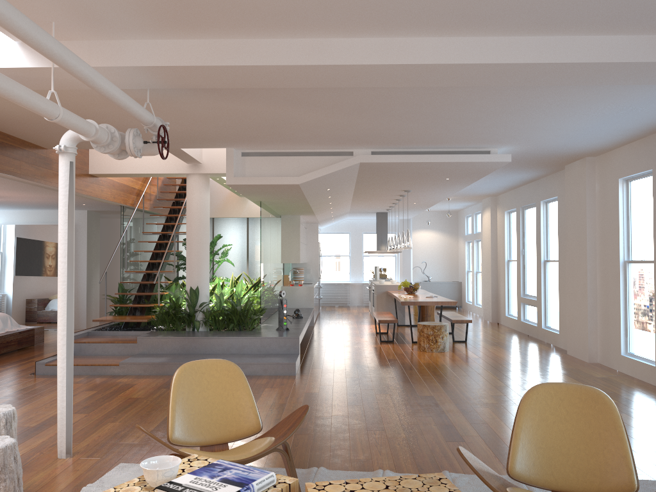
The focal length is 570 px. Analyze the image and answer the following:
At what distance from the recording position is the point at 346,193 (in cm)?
971

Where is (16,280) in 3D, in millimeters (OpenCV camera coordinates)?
(-6095, 684, 11133)

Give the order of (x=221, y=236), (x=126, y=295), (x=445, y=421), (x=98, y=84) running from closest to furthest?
1. (x=98, y=84)
2. (x=445, y=421)
3. (x=126, y=295)
4. (x=221, y=236)

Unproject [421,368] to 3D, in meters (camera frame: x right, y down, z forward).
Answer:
(1.18, 1.53, 7.12)

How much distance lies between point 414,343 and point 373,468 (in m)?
5.60

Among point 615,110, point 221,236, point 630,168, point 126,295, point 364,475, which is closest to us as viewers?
point 364,475

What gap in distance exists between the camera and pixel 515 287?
11.2 metres

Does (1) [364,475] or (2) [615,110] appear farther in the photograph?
(2) [615,110]

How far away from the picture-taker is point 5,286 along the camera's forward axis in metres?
11.1

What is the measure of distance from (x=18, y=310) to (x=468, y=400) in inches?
366

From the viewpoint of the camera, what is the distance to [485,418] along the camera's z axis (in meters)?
4.86

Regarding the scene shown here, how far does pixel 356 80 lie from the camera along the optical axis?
4001mm

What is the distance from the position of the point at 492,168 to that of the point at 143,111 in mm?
4734

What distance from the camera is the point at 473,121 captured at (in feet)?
18.2

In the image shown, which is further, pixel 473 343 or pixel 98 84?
pixel 473 343

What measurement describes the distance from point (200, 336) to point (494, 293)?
709 centimetres

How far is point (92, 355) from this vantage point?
730 cm

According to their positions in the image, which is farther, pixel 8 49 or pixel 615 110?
pixel 615 110

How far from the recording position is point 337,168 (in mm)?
6810

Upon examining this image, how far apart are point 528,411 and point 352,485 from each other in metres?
1.14

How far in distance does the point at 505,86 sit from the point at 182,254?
8.17m

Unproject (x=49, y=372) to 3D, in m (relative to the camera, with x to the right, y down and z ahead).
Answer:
(-3.31, 1.50, 6.73)

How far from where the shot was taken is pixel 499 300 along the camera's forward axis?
39.4 ft
